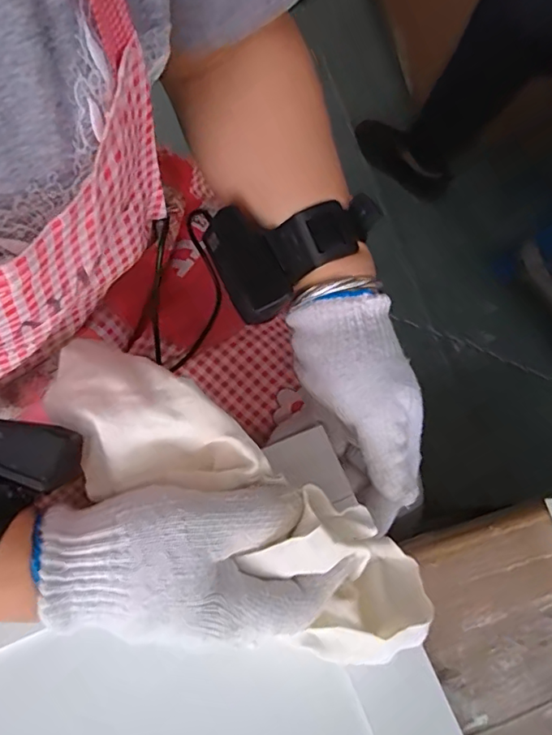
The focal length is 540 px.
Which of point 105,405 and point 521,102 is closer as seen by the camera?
point 105,405

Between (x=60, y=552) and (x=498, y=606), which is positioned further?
(x=498, y=606)

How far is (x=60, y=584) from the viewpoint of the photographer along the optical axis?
0.776 feet

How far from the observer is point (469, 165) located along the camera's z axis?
4.242 feet

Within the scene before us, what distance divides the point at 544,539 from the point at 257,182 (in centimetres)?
29.2

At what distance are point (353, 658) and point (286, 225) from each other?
0.809 ft

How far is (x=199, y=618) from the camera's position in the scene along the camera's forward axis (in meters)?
0.242

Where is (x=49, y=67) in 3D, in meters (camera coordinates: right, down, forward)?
(-0.079, -0.104, 0.188)

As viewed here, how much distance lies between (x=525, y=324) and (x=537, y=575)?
103.7 centimetres

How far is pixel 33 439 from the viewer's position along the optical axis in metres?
0.264

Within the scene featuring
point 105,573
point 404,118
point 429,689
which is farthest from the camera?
point 404,118

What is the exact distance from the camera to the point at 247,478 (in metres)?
0.276

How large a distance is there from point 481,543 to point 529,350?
40.21 inches

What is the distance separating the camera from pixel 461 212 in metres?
1.333

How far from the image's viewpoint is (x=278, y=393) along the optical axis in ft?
1.394

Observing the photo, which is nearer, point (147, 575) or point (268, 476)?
point (147, 575)

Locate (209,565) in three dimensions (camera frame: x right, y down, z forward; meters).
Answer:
(-0.031, 0.090, 0.247)

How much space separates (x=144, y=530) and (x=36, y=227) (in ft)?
0.453

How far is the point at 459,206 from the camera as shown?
1332 mm

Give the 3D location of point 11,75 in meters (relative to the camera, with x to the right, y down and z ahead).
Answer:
(-0.090, -0.099, 0.183)

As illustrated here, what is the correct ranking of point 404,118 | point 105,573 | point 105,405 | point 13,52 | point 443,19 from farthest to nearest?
1. point 404,118
2. point 443,19
3. point 105,405
4. point 105,573
5. point 13,52

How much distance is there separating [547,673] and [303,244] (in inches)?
11.94

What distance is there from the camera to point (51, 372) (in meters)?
0.384
